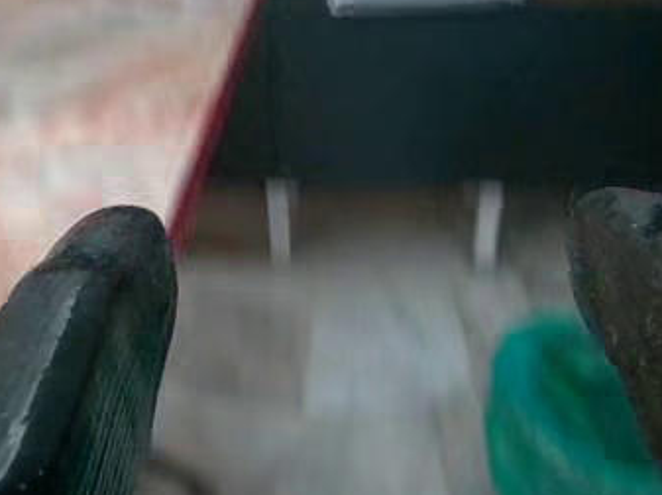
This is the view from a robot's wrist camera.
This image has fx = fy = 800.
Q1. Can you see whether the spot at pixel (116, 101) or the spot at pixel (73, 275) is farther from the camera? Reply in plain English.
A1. That would be the spot at pixel (116, 101).

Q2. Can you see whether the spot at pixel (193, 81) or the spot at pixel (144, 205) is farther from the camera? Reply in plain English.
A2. That would be the spot at pixel (193, 81).

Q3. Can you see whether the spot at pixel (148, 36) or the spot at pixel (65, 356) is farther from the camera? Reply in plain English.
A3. That would be the spot at pixel (148, 36).

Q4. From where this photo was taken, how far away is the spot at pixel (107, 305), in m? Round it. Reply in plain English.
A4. It's 0.07 m away.

